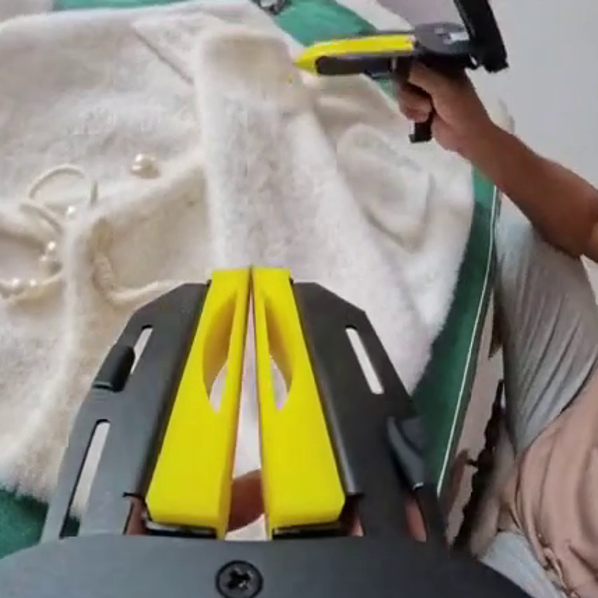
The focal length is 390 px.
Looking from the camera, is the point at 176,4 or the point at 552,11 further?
the point at 552,11

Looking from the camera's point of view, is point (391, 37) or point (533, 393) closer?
point (391, 37)

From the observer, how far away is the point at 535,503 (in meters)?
0.42

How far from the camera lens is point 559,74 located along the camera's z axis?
5.966 feet

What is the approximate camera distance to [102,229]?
0.26m

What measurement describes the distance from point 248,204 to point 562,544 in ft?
1.66

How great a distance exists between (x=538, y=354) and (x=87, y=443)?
62.5 cm

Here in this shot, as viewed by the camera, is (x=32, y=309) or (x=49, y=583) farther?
(x=32, y=309)

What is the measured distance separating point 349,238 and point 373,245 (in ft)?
0.09

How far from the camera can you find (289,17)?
699 millimetres

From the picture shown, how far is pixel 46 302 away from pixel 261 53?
1.355ft

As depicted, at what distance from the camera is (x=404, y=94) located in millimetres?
366

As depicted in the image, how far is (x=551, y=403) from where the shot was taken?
1.696 ft

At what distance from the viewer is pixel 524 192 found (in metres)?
0.45

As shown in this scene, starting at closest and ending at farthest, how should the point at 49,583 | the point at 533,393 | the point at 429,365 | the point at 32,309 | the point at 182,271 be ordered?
the point at 49,583
the point at 32,309
the point at 182,271
the point at 429,365
the point at 533,393

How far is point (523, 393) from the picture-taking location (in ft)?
1.82

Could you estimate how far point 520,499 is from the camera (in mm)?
451

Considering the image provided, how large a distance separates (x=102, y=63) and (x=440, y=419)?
50.9 centimetres

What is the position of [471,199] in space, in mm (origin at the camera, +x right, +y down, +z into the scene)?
(257, -144, 541)

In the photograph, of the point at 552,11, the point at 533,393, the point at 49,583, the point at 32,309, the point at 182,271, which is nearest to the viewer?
the point at 49,583

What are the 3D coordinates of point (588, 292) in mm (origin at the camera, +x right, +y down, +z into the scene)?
(456, -5, 527)

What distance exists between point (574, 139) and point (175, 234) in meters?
2.69

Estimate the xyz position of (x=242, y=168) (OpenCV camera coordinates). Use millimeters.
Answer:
(-55, -131, 376)
